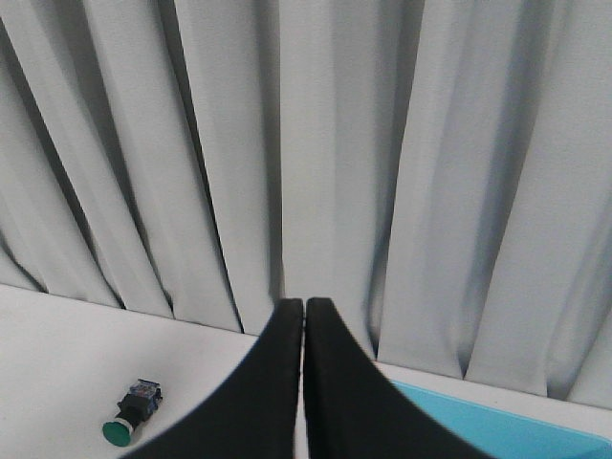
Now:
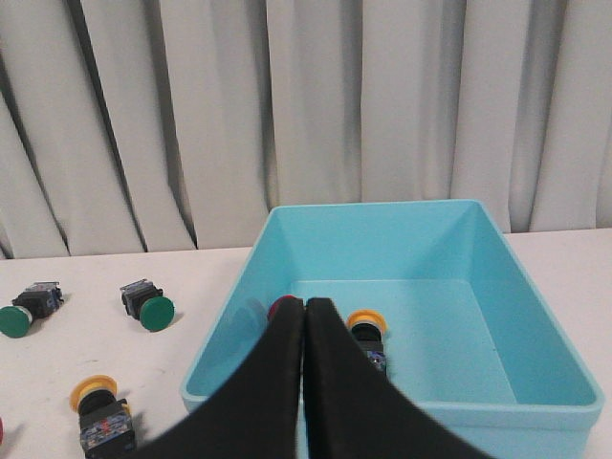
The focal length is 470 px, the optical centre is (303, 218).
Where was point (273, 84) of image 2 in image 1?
[393, 237]
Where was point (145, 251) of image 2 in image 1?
[242, 332]
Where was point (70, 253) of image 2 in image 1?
[174, 317]
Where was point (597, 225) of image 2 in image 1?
out of view
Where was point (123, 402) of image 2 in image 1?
out of view
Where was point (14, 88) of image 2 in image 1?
[132, 184]
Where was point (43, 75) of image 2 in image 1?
[158, 187]
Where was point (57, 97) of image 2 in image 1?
[170, 206]
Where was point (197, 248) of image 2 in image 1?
hidden
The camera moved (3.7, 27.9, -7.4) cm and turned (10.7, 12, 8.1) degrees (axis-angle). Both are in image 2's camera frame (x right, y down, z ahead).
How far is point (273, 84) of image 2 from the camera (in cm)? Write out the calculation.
In image 1: (393, 237)
Lens distortion: small
With the camera's turn undone = (393, 237) rotated by (-10.7, -12, -8.1) degrees = (302, 319)
Parallax in y = 319 − 84 = 235 px
Pixels from centre = 319 − 218 = 101 px
Depth = (focal length × move down − pixels from centre × move ahead) ÷ parallax = (470 × 27.9 − 101 × (-7.4)) ÷ 235 = (13113 − (-747.4)) ÷ 235 = 13860.4 ÷ 235 = 59.0 cm
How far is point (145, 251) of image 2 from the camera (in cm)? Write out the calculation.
In image 1: (242, 332)
Lens distortion: small
With the camera's turn undone = (242, 332) rotated by (-10.7, -12, -8.1) degrees = (155, 455)
Parallax in y = 455 − 251 = 204 px
Pixels from centre = 455 − 218 = 237 px
Depth = (focal length × move down − pixels from centre × move ahead) ÷ parallax = (470 × 27.9 − 237 × (-7.4)) ÷ 204 = (13113 − (-1753.8)) ÷ 204 = 14866.8 ÷ 204 = 72.9 cm
